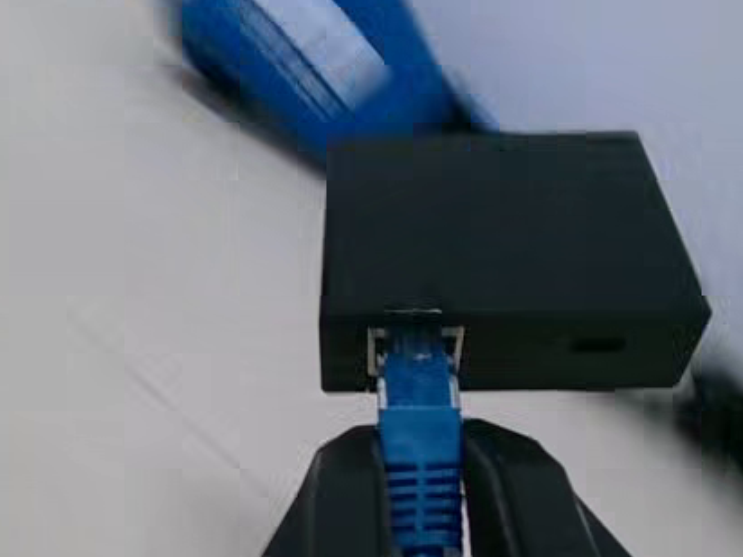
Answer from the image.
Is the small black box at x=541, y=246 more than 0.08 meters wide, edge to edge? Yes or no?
no
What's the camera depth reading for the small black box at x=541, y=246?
0.106 meters
